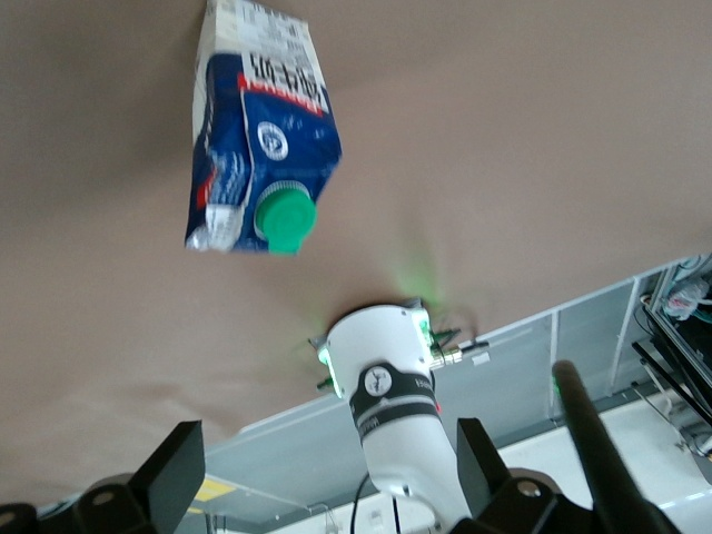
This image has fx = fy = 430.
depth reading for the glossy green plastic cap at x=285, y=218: 0.220 m.
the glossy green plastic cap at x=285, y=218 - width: 0.031 m.
